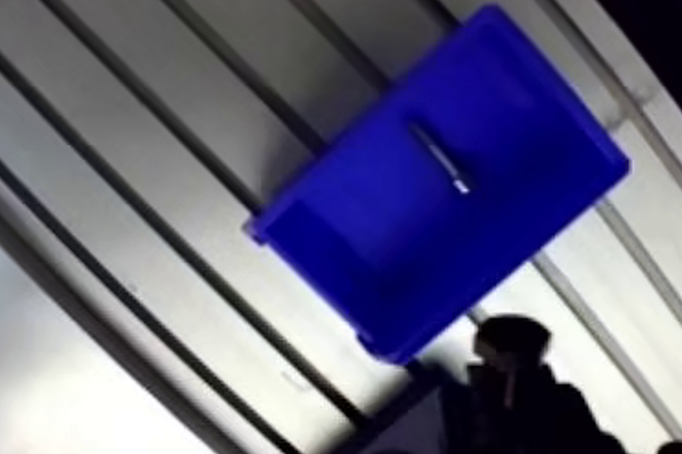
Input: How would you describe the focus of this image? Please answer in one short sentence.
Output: The image is somewhat blurry and lacks fine detail.
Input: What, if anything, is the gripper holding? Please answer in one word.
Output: Nothing
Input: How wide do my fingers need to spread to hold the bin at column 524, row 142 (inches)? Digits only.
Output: 4.0
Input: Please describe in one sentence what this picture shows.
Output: The picture shows a blue plastic bin containing a thin metallic object, resting on a grooved silver-grey surface, with a dark silhouetted part of the equipment at the lower edge.
